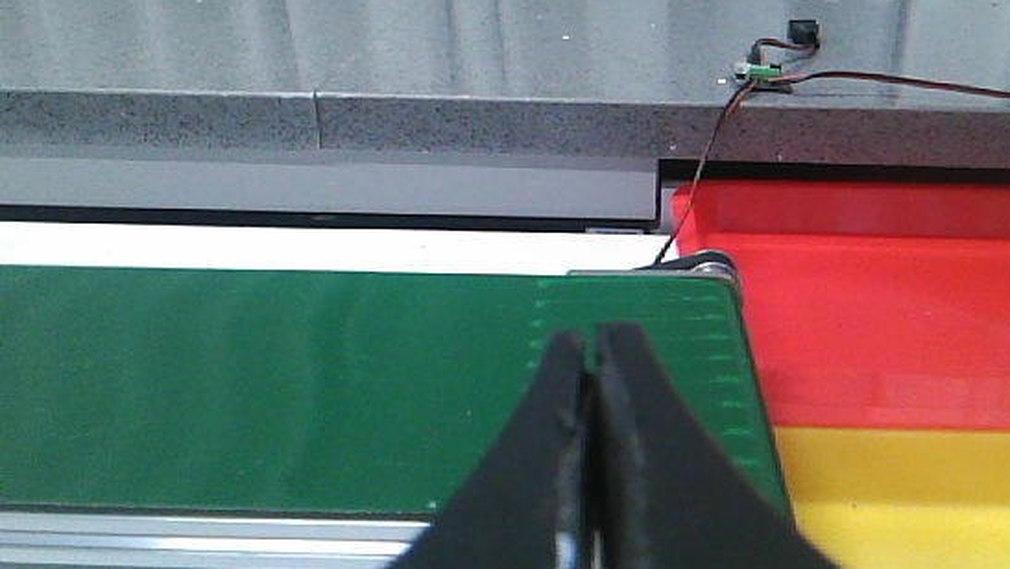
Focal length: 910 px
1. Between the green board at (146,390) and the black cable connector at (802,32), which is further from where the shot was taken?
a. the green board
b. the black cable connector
b
